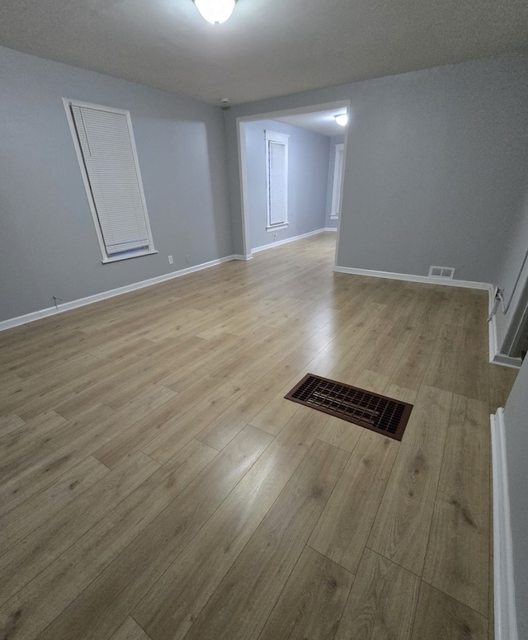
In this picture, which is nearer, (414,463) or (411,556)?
(411,556)

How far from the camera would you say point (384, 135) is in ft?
12.0

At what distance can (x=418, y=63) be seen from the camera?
10.0 feet

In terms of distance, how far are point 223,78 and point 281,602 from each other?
14.9 feet

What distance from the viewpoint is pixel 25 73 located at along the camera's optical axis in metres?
2.68

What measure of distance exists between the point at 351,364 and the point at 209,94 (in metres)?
4.16

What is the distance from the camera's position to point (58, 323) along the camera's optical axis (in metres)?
3.09

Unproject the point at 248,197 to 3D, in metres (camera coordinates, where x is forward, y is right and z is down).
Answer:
(5.39, -0.29, -2.33)

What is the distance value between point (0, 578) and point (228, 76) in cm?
442

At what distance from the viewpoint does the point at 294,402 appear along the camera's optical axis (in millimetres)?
1835

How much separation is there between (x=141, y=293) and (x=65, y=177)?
5.03 feet

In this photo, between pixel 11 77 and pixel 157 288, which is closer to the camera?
pixel 11 77

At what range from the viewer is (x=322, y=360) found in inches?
90.4

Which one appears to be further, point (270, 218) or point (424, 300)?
point (270, 218)

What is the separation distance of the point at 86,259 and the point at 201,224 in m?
1.96

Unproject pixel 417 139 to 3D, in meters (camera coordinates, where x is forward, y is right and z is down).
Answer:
(3.52, 1.90, -2.24)

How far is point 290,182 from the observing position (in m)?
6.82

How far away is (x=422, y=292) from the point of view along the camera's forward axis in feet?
12.1

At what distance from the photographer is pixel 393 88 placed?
344cm

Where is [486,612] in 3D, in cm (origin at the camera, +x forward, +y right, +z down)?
(90, 70, 92)

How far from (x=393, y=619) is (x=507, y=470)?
2.54 feet

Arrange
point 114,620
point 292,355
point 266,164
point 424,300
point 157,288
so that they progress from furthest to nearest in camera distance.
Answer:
point 266,164 → point 157,288 → point 424,300 → point 292,355 → point 114,620

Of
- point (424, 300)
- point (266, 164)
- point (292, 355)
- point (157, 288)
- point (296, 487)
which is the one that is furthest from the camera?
point (266, 164)
